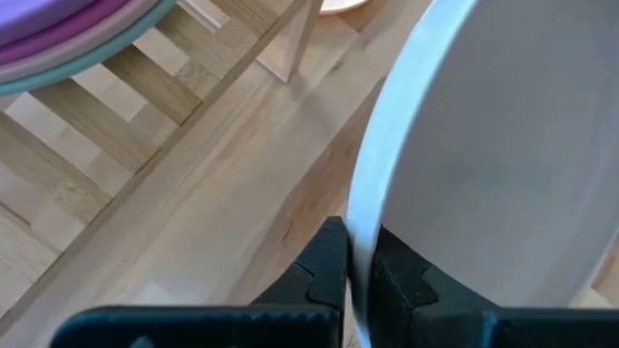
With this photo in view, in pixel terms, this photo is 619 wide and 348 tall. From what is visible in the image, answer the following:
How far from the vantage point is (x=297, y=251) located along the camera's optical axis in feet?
1.069

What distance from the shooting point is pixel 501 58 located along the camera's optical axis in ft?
0.392

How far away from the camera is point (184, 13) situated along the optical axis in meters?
0.162

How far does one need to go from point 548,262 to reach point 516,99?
88mm

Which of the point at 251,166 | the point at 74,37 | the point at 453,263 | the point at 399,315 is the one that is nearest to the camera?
the point at 399,315

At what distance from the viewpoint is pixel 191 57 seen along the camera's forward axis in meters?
0.161

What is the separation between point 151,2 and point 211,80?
0.043 m

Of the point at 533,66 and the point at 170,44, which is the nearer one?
the point at 533,66

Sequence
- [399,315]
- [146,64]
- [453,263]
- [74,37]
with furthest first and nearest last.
[146,64] > [453,263] > [74,37] > [399,315]

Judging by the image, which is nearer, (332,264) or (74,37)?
(332,264)

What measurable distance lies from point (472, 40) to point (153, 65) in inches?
5.01

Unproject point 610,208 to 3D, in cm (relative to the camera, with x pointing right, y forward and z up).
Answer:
(15.5, 17.9, -1.8)

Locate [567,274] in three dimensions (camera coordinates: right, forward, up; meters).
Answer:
(0.128, 0.174, -0.050)

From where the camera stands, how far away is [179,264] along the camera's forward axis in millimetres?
309

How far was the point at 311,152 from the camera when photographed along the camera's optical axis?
339 mm

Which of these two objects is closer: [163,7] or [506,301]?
[163,7]

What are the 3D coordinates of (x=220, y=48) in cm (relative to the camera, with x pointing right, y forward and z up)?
(-4.0, 16.4, 5.6)

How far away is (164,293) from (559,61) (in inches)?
12.23

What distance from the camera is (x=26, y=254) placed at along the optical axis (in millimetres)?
142

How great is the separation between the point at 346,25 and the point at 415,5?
8.2 cm

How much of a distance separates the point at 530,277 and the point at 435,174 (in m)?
0.090

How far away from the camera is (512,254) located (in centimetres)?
15.8

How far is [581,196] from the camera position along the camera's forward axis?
0.173m
